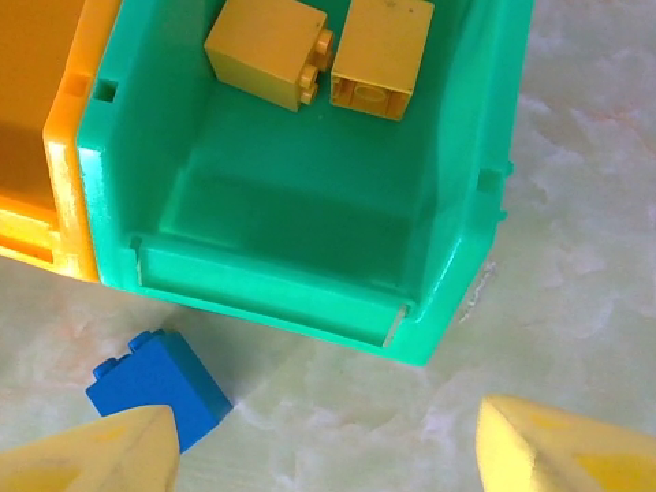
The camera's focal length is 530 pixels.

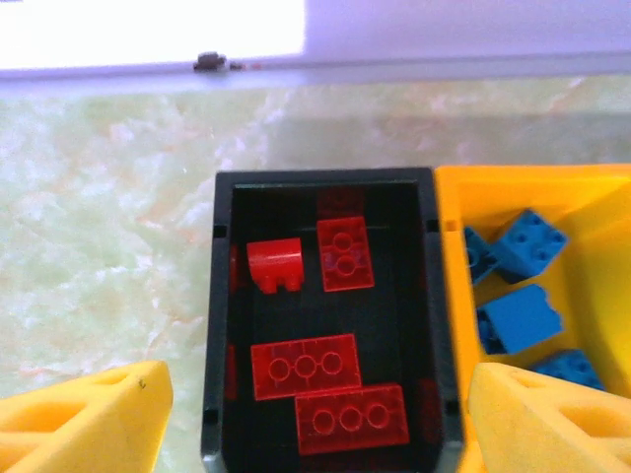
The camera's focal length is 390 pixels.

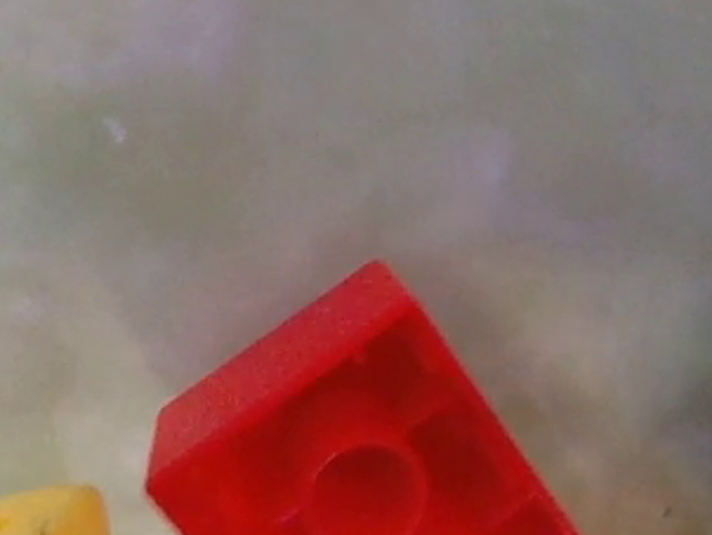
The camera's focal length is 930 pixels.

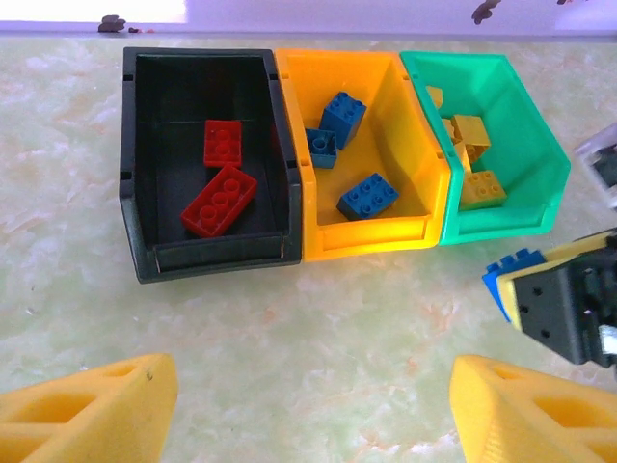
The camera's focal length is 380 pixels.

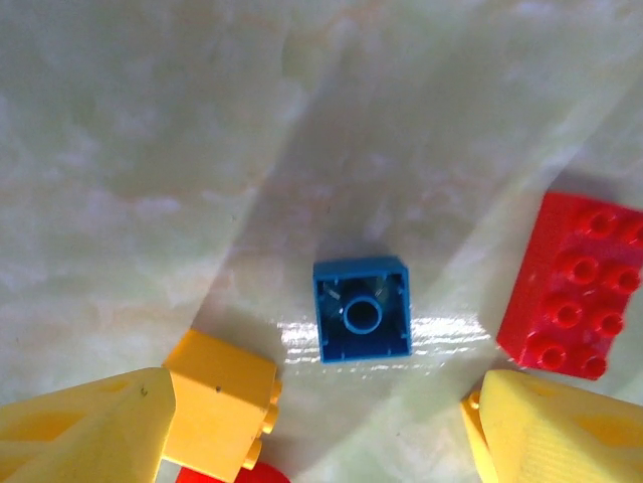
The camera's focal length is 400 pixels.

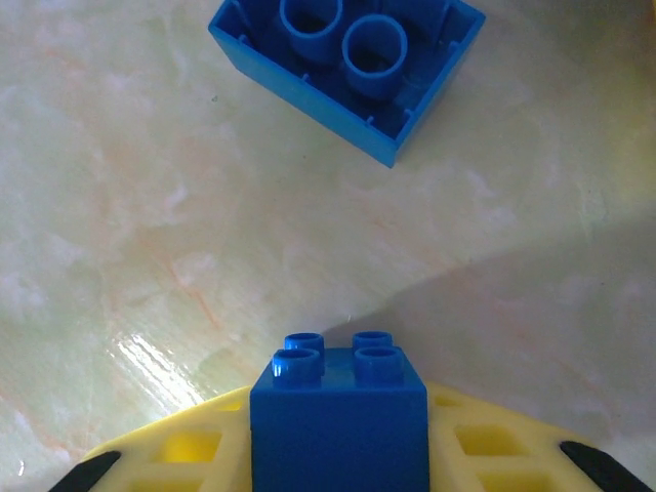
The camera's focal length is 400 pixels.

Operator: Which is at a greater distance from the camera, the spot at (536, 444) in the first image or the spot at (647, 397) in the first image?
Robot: the spot at (647, 397) in the first image
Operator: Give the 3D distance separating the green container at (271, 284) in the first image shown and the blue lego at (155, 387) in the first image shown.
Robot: about 5.6 cm
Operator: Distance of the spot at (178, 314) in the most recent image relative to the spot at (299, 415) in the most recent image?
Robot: about 5.4 cm
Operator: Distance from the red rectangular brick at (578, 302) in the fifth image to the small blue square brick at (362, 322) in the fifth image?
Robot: about 7.6 cm
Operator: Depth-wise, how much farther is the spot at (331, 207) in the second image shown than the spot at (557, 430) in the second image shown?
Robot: about 17.8 cm
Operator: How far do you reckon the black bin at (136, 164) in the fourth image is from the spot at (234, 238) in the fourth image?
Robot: about 8.4 cm
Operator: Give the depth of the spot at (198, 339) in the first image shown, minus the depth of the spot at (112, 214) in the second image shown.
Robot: -6.7 cm
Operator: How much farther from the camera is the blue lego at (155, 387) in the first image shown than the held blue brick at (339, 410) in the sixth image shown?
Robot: 11.9 cm
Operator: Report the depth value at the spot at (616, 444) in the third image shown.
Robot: about 12.4 cm
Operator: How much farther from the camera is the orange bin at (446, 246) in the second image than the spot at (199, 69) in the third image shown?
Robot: 9.5 cm
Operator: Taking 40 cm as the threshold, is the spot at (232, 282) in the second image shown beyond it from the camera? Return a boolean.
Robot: false
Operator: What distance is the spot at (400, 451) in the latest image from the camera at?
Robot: about 6.8 cm
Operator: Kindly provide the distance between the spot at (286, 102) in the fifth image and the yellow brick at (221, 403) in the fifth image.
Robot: about 10.6 cm
